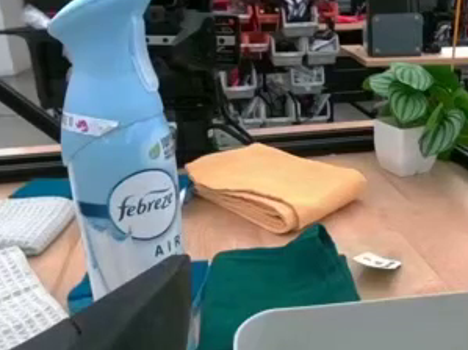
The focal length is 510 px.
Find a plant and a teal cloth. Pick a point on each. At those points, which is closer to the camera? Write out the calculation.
Plant: at (421, 91), depth ≈ 62.1 cm
Teal cloth: at (296, 274), depth ≈ 41.7 cm
Depths: 41.7 < 62.1
Answer: teal cloth
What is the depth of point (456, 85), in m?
0.638
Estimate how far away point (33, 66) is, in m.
4.604
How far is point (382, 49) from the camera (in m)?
2.445
